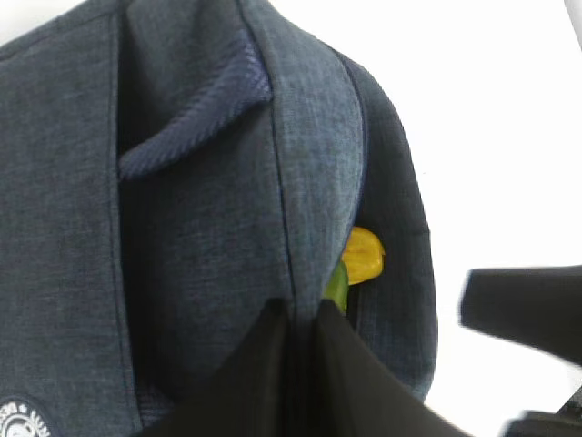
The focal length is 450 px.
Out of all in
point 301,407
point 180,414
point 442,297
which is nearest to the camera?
point 180,414

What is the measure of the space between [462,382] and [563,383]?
0.482 ft

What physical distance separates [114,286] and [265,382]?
0.259ft

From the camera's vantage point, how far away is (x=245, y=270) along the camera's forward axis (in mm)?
119

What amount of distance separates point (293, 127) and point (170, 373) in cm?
8.4

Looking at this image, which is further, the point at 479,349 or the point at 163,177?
the point at 479,349

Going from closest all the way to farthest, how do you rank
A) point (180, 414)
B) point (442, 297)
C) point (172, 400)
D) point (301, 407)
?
1. point (180, 414)
2. point (301, 407)
3. point (172, 400)
4. point (442, 297)

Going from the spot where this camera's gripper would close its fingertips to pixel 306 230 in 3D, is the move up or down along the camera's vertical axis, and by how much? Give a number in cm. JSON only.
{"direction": "up", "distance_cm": 2.5}

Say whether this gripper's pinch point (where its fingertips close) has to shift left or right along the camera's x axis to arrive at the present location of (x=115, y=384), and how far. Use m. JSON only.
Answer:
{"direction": "left", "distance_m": 0.055}

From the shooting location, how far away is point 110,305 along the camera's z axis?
0.452ft

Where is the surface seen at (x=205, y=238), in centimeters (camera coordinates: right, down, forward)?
(-2.5, 1.0, 12.8)

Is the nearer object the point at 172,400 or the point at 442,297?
the point at 172,400

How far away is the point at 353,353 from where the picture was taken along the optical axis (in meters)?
0.09

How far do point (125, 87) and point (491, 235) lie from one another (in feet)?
1.39

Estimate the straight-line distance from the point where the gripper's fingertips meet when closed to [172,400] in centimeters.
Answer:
5.2

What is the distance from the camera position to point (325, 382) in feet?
0.30

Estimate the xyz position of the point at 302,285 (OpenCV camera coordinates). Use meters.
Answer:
(0.003, 0.020, 0.107)

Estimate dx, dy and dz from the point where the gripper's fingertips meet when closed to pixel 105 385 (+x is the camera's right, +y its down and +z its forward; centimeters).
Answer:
(-5.9, 2.4, 1.7)

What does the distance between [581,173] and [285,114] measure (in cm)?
58.9

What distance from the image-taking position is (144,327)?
0.14 m

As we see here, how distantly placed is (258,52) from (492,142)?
0.45 meters

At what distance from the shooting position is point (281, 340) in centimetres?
9.4

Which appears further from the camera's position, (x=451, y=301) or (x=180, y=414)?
(x=451, y=301)

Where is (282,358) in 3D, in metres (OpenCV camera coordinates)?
(-0.002, 0.033, 0.095)

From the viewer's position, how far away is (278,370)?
0.08 meters

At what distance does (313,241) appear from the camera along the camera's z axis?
0.362 feet

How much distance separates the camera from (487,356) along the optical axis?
425mm
